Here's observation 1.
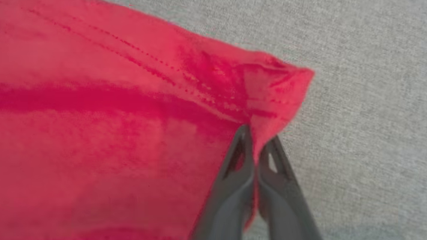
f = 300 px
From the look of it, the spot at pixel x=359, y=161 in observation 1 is 156 mm from the camera.
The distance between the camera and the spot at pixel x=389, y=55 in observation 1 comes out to 167 mm.
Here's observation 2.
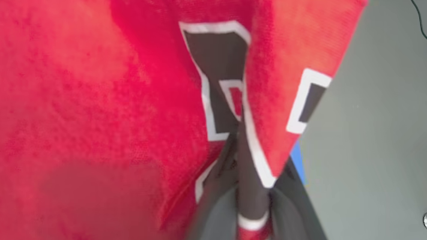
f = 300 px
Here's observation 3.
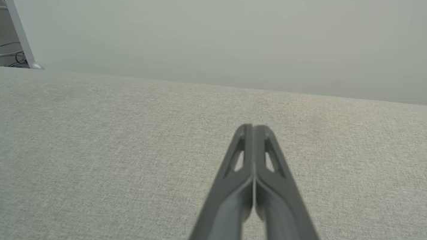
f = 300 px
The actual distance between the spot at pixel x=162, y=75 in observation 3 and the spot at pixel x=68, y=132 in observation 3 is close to 439 mm.
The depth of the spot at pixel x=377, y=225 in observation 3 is 248 mm.
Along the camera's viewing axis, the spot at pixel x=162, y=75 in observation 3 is 788 mm out.
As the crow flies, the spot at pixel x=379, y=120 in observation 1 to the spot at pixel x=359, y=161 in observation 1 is 27 mm.
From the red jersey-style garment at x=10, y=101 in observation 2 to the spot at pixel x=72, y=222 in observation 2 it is 64 mm.
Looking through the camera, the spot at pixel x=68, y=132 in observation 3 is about 372 mm away.
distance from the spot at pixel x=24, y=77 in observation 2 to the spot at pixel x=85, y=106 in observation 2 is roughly 30 mm
